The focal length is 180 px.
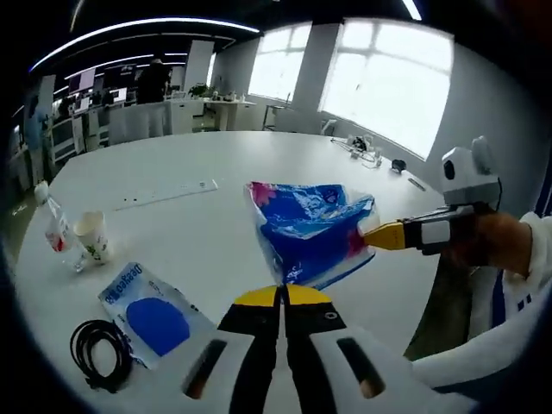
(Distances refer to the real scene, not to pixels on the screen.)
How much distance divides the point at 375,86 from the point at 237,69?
4020 millimetres

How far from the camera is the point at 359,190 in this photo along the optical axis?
67.8cm

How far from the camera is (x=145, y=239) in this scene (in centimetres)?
27.9

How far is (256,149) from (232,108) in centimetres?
283.8

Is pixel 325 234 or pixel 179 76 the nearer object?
pixel 325 234

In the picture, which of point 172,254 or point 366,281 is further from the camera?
point 366,281

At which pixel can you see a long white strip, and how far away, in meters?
(168, 191), 0.415 meters

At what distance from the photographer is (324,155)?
0.95 m

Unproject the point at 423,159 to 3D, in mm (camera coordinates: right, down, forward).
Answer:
(1577, -506, 1524)

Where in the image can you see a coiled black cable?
[100,354]

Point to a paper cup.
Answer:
[91, 239]

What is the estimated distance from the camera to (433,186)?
4.877 feet

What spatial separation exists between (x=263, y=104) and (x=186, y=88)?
3.01m

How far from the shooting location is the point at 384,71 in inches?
61.22

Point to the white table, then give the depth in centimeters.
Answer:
[216, 224], 36.5 centimeters

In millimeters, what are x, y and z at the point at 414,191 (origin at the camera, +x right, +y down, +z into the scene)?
(808, -83, 897)

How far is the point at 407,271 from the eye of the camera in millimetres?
355

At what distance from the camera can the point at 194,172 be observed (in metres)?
0.52

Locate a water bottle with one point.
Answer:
[53, 227]

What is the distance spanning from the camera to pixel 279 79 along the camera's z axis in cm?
299.9

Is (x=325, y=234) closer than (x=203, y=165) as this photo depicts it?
Yes

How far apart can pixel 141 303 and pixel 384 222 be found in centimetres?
64.0
